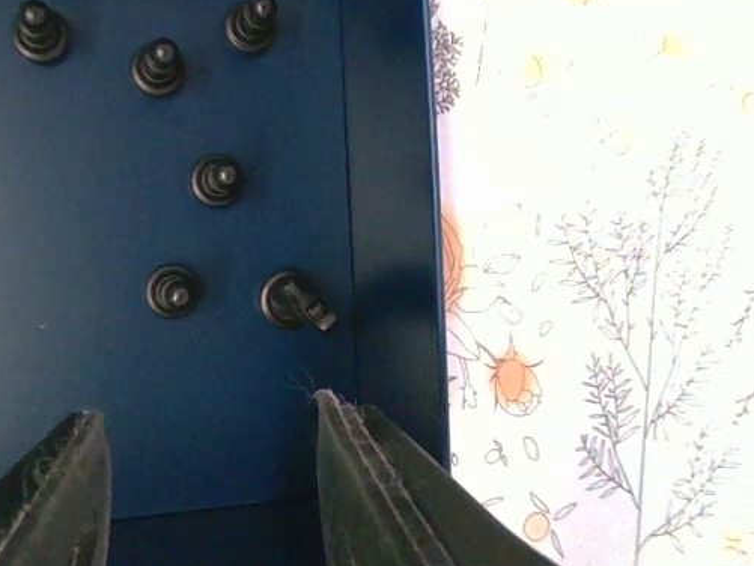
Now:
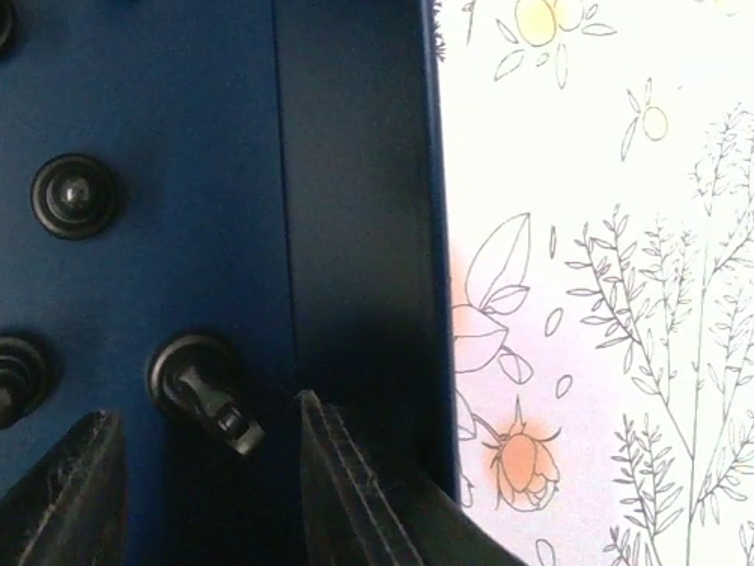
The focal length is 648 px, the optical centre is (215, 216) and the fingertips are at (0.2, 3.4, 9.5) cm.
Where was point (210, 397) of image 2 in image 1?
[303, 297]
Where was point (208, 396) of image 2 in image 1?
[302, 297]
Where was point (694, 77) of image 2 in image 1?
[649, 110]
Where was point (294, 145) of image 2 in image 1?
[357, 151]
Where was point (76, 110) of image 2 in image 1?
[219, 127]
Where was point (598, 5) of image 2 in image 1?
[574, 58]
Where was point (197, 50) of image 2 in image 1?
[296, 90]
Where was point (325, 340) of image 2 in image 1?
[371, 280]
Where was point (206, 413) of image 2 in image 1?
[300, 307]
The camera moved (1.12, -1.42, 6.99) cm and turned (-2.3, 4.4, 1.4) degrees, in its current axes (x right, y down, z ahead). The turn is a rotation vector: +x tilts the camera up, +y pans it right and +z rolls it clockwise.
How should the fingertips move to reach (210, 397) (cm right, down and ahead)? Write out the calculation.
Match in image 1: (303, 297)
Lens distortion: small
With the camera's turn undone = (303, 297) rotated by (2.3, -4.4, -1.4) degrees = (254, 269)
Shift in y = 269 - 397 = -128 px
Pixels from centre = 269 - 216 = 53 px
Depth = (focal length * move down - pixels from centre * move ahead) / shift = (648 * (-1.42) - 53 * 6.99) / (-128) = (-920.16 - 370.47) / (-128) = -1290.63 / (-128) = 10.1 cm
Right of the camera = (x - centre x) * depth / focal length = (210 - 215) * 10.1 / 648 = -0.1 cm
Down from the camera = (y - centre y) * depth / focal length = (397 - 216) * 10.1 / 648 = 2.8 cm
From the fingertips = (right, down, depth) - fingertips = (-0.1, 2.8, 10.1) - (0.2, 3.4, 9.5) = (-0.3, -0.6, 0.6) cm
Between the fingers? maybe
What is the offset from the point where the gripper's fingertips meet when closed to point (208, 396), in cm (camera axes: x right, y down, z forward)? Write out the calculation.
Match in image 1: (302, 297)
Lens distortion: small
With the camera's turn undone = (302, 297) rotated by (2.3, -4.4, -1.4) degrees = (253, 269)
Shift in y = 269 - 396 = -127 px
Pixels from centre = 269 - 216 = 53 px
Depth = (focal length * move down - pixels from centre * move ahead) / shift = (648 * (-1.42) - 53 * 6.99) / (-127) = (-920.16 - 370.47) / (-127) = -1290.63 / (-127) = 10.2 cm
Right of the camera = (x - centre x) * depth / focal length = (208 - 215) * 10.2 / 648 = -0.1 cm
Down from the camera = (y - centre y) * depth / focal length = (396 - 216) * 10.2 / 648 = 2.8 cm
From the fingertips = (right, down, depth) - fingertips = (-0.1, 2.8, 10.2) - (0.2, 3.4, 9.5) = (-0.3, -0.6, 0.7) cm
Between the fingers? maybe
